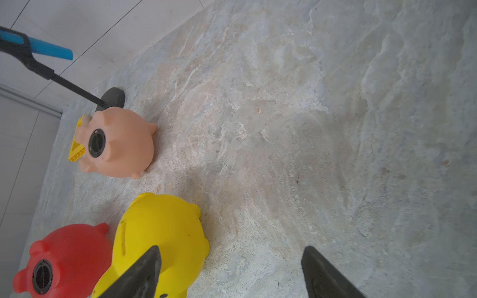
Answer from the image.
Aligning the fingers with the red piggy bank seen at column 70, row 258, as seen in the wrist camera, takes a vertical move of fifteen centimetres down.
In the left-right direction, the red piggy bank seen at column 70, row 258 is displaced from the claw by twenty-four centimetres left.
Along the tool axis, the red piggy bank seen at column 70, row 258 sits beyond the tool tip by nine centimetres.
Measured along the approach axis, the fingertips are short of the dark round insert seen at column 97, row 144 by nineteen centimetres.
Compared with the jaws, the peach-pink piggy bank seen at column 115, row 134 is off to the left.
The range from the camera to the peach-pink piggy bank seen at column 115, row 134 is twenty-six centimetres.
